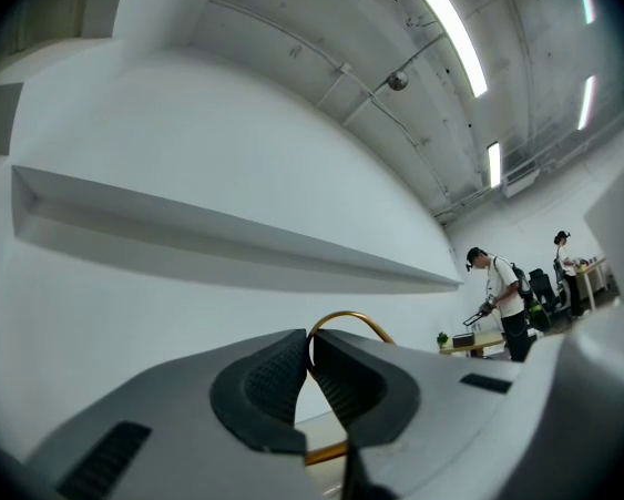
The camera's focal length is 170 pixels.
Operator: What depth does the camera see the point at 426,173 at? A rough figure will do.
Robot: 233 centimetres
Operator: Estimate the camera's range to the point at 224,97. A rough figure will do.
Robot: 59 centimetres
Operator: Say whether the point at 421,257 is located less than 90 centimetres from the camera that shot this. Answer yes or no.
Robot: No
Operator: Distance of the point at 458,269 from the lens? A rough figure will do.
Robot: 330 centimetres
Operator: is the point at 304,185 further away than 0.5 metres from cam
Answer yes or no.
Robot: Yes
